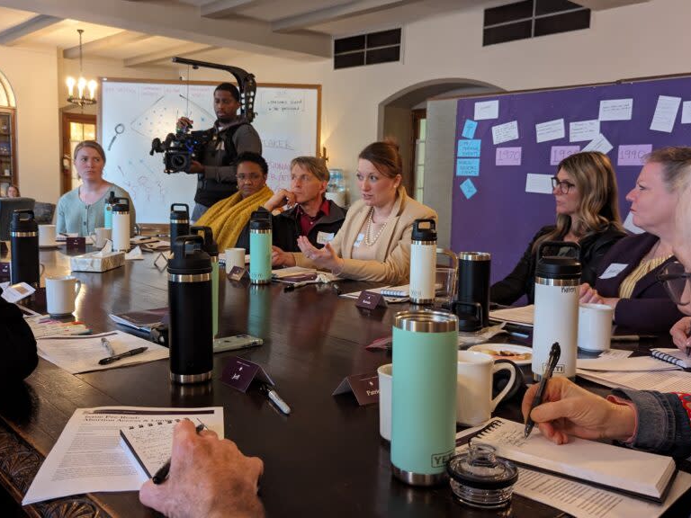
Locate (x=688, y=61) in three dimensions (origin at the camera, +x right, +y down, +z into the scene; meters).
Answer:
(2.70, -1.55, 5.18)

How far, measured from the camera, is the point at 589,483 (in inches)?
32.3

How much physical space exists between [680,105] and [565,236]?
197cm

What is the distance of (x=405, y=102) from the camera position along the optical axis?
7.85m

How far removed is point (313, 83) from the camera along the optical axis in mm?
8483

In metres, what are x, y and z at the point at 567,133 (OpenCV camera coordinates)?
(1.56, -0.88, 4.60)

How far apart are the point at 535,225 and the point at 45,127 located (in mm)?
7299

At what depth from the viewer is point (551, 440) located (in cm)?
92

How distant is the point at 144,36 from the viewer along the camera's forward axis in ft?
26.8

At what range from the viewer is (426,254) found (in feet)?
6.32

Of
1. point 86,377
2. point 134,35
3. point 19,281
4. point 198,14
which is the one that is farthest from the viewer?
point 134,35

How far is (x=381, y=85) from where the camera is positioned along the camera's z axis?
7.62 metres

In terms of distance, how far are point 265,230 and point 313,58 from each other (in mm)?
6374

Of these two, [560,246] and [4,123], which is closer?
[560,246]

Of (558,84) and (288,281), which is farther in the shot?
(558,84)

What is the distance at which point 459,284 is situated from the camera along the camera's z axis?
1.73m

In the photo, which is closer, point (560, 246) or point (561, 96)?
point (560, 246)

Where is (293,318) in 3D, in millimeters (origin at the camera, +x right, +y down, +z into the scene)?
(-140, 162, 1740)

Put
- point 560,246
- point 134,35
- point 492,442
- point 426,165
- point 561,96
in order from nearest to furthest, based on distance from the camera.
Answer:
point 492,442, point 560,246, point 561,96, point 426,165, point 134,35

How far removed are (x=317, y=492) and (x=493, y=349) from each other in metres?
0.72

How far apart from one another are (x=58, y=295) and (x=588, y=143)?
380 centimetres

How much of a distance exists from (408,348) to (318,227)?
106 inches

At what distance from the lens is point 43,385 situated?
115 centimetres
